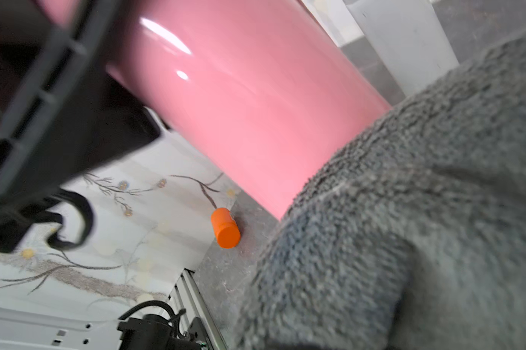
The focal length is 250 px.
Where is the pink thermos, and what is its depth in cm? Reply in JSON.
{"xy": [243, 79], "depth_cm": 7.4}
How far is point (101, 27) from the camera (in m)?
0.063
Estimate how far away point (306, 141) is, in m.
0.077
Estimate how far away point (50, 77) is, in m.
0.064
